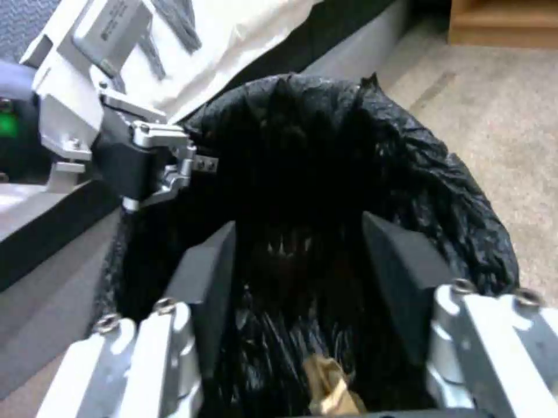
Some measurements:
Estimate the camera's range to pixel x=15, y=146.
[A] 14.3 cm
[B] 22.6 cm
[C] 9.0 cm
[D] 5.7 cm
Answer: A
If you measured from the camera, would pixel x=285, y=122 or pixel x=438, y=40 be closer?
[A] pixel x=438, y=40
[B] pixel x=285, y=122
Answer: B
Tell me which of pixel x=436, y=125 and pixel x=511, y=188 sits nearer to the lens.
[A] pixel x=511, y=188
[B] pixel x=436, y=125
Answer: A
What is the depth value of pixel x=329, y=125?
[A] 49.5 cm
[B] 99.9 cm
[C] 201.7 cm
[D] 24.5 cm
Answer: D
